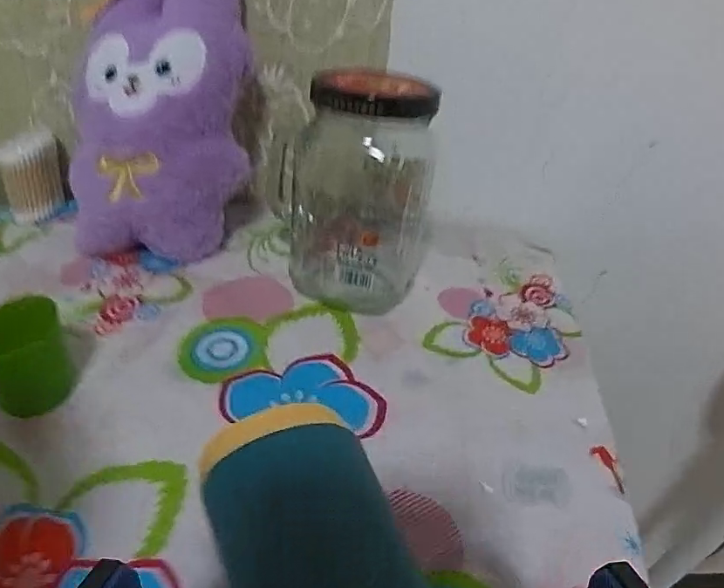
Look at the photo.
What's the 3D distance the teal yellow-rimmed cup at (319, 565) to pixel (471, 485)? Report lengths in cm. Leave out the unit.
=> 11.5
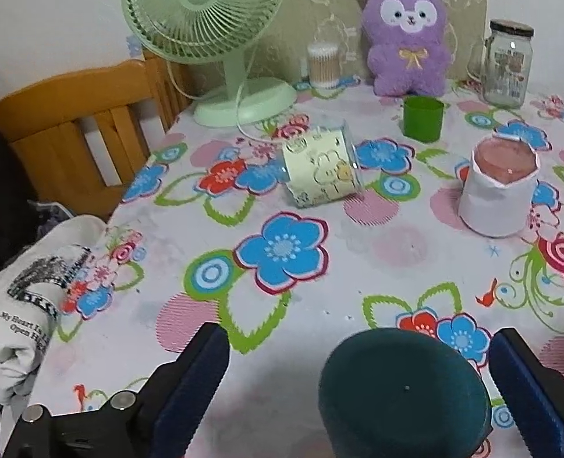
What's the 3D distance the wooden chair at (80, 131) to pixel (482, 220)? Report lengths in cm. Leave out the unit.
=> 81.6
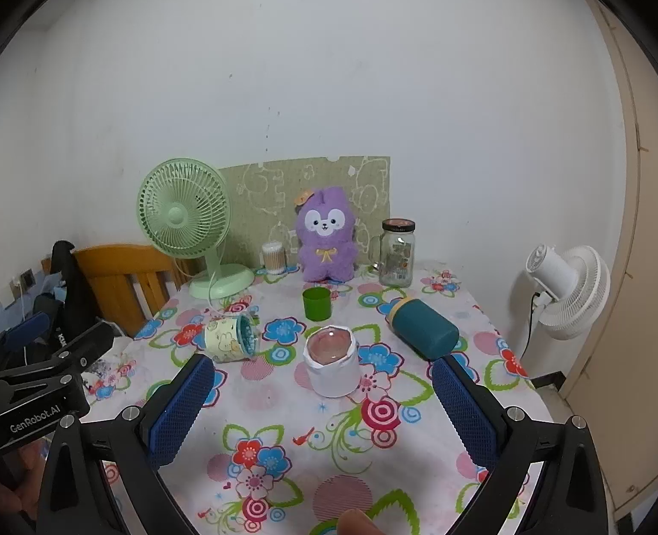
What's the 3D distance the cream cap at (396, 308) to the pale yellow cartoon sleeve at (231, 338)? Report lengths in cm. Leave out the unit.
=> 25.7
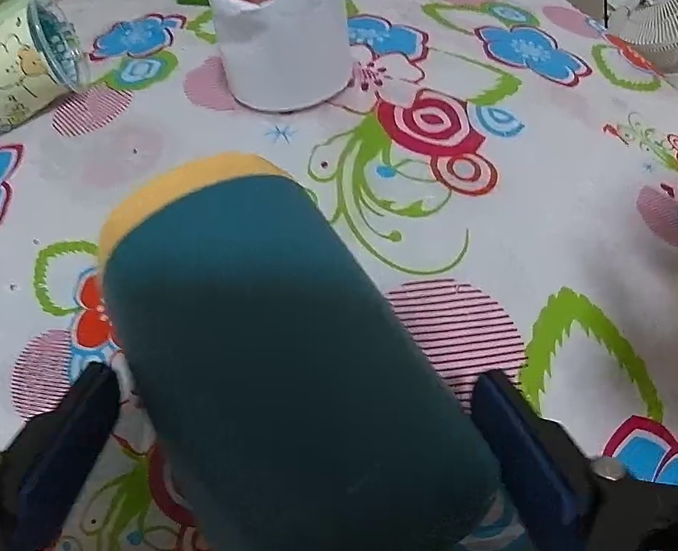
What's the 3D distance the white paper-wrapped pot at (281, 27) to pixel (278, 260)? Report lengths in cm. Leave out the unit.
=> 12.9
